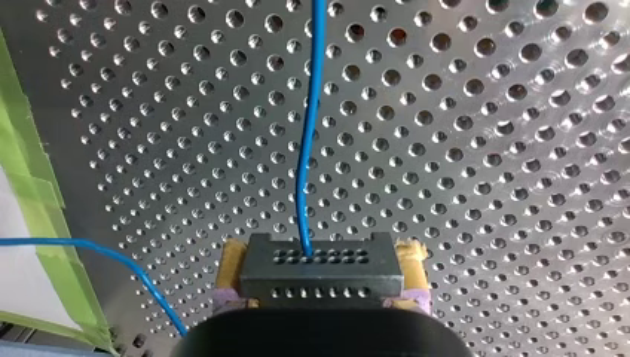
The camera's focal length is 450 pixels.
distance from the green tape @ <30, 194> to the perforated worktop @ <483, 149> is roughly 32.5cm
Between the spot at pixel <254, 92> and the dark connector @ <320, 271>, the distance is 15.7cm.
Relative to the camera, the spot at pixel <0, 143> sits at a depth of 31.3cm.
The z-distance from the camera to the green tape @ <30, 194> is 34.2cm.
